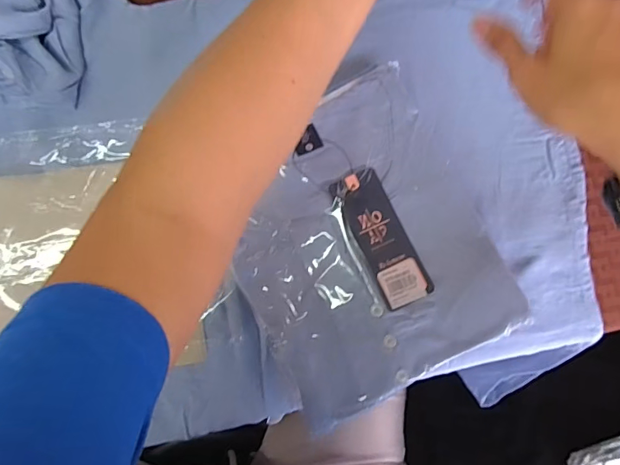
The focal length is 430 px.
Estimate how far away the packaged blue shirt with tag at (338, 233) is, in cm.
37.4
